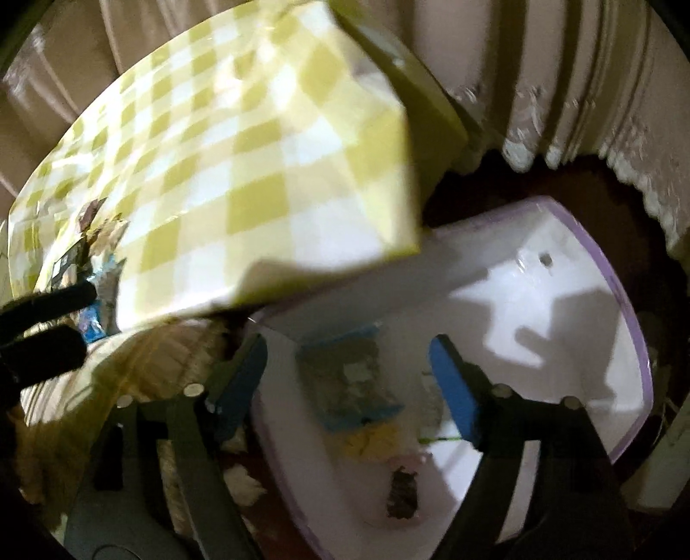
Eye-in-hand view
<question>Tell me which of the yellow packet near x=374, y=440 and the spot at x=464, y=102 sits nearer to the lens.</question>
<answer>The nearer one is the yellow packet near x=374, y=440.</answer>
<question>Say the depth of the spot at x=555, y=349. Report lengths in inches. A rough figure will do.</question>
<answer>Approximately 9 in.</answer>
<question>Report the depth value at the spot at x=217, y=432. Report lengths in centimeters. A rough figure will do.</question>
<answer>The depth is 6 cm.</answer>
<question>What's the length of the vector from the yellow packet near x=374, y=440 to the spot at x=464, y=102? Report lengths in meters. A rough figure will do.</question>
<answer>0.78 m or so.</answer>
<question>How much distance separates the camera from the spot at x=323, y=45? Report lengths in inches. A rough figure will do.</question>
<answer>It's roughly 7 in from the lens.</answer>
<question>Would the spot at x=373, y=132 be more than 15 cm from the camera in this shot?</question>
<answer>yes</answer>
